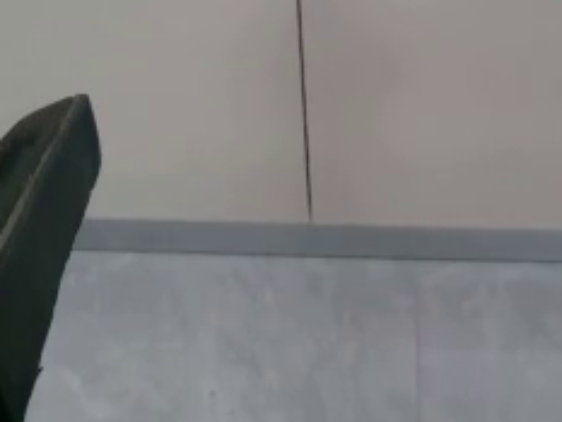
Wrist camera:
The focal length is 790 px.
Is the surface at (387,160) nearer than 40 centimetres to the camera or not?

no

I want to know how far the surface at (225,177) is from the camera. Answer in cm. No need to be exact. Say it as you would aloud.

ninety-one centimetres

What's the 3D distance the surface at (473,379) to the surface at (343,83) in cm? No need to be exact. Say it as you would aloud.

thirty-eight centimetres

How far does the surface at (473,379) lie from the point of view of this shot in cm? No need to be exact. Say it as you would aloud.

ninety-one centimetres

